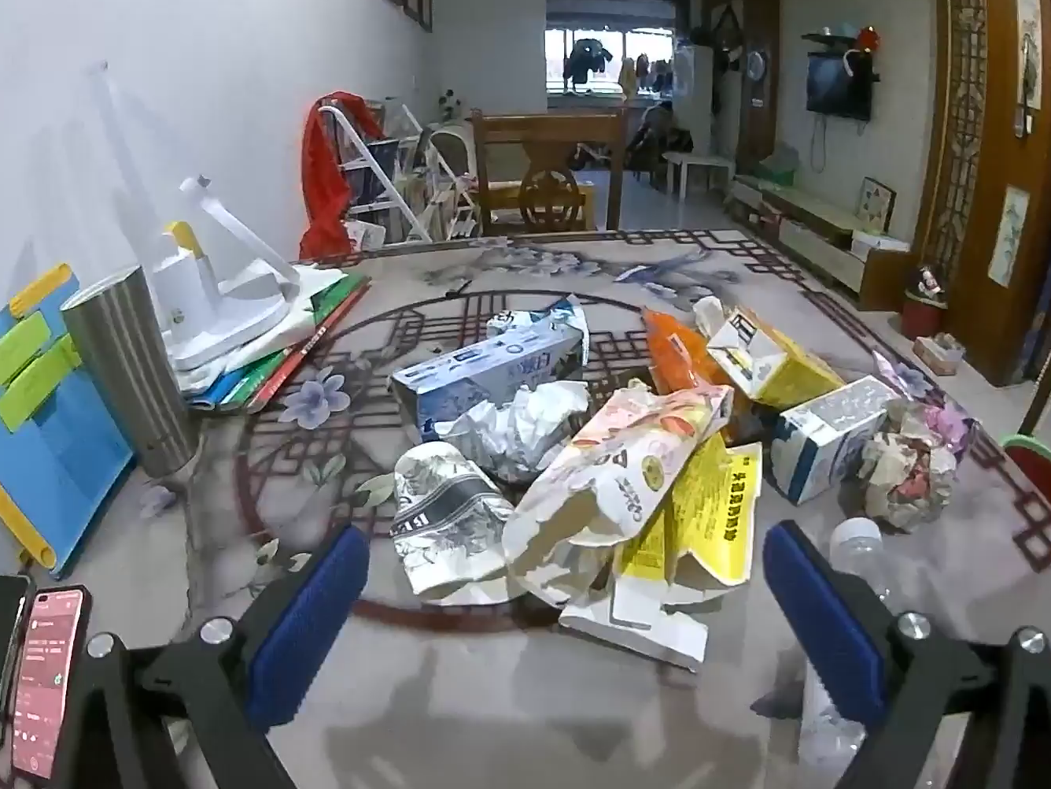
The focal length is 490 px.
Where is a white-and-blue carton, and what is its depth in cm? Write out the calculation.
Pixel: (532, 354)
Edges: (401, 412), (582, 332)
Size in the image = sqrt((582 - 401)^2 + (412 - 332)^2) = 198 px
Actual size ≈ 15.3 cm
Distance = focal length * actual size / size in the image = 490 * 15.3 / 198 = 37.9 cm
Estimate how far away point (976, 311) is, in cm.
178.7
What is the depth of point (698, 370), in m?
0.318
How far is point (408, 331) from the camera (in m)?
0.497
